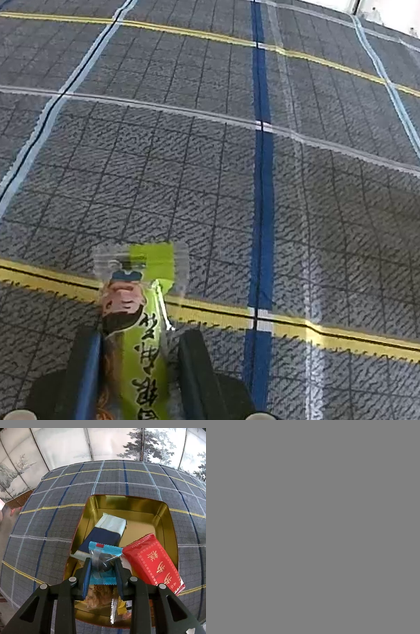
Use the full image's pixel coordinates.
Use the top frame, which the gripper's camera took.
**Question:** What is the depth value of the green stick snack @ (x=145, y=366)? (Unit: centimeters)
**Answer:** 10.5

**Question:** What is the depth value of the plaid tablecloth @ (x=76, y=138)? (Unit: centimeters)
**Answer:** 18.8

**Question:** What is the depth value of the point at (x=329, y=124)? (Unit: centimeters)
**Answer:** 23.5

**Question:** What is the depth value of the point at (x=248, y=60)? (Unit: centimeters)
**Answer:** 27.1

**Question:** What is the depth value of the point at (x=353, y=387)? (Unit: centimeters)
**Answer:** 12.9

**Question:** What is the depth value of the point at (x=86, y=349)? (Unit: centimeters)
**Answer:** 9.7

